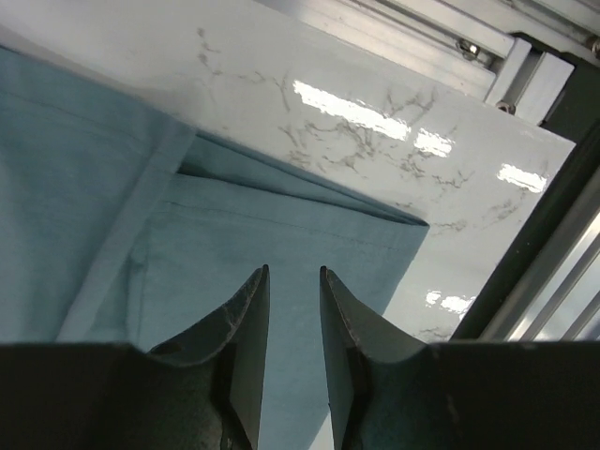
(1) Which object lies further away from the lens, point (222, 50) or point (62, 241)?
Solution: point (62, 241)
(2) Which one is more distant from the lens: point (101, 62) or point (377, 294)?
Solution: point (377, 294)
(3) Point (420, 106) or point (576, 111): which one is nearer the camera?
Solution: point (420, 106)
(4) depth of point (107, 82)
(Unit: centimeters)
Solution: approximately 16.3cm
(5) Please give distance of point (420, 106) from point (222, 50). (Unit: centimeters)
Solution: approximately 9.8cm
